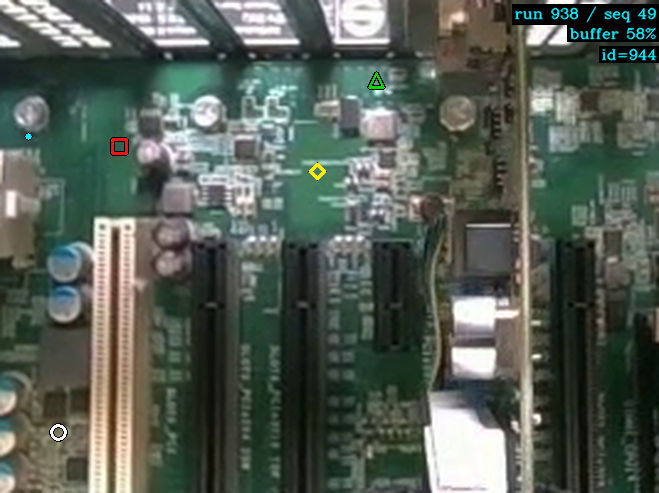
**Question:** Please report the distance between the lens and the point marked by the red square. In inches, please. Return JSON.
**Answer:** {"value_in": 9.1}

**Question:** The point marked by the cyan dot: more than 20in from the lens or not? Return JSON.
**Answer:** {"value": false}

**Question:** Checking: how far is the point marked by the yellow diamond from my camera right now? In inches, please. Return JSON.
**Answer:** {"value_in": 9.0}

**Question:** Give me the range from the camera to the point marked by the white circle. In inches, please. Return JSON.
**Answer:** {"value_in": 9.1}

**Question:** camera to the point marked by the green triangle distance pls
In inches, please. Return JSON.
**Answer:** {"value_in": 8.9}

